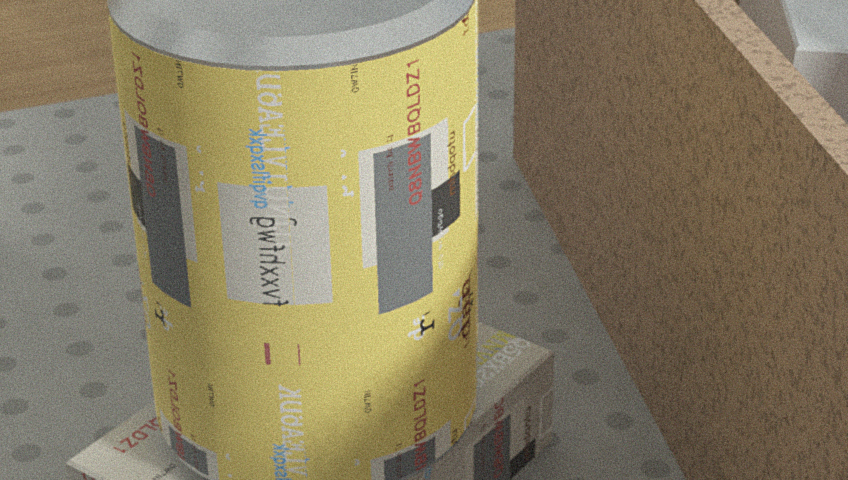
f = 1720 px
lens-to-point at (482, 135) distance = 58 cm
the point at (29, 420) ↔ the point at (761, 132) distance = 21 cm
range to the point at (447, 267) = 36 cm
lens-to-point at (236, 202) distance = 33 cm
